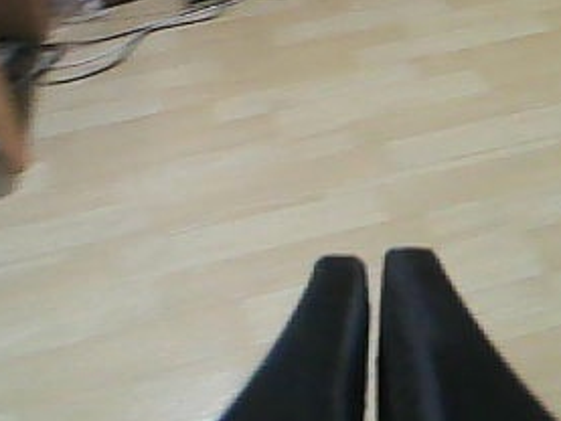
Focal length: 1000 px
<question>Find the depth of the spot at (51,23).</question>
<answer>117.3 inches.</answer>
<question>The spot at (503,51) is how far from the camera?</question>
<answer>92.1 inches.</answer>
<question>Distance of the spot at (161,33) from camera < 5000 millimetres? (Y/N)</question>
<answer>Y.</answer>
